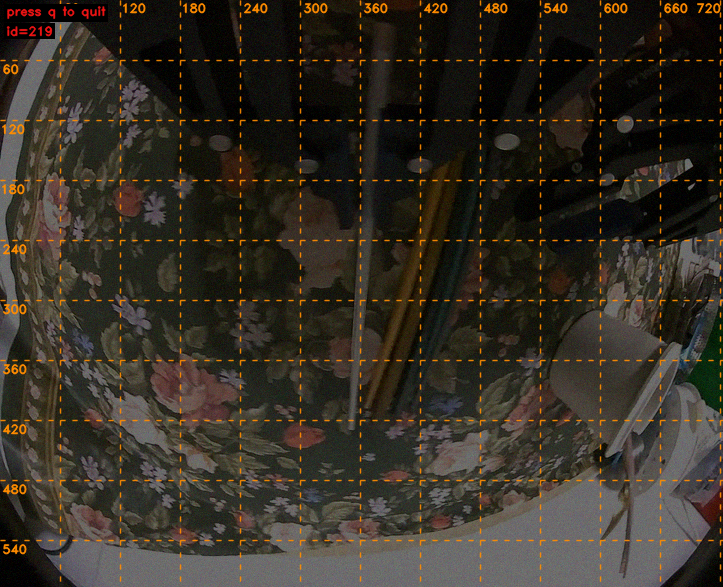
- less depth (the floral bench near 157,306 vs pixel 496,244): The floral bench near 157,306.
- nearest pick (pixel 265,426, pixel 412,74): Pixel 412,74.
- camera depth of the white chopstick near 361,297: 131 millimeters.
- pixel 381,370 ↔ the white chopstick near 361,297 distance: 48 millimeters.
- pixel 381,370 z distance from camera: 152 millimeters.
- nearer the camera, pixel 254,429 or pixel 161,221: Pixel 161,221.
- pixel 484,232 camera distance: 142 millimeters.
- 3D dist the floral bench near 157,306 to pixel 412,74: 177 millimeters.
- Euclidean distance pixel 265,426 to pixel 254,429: 9 millimeters.
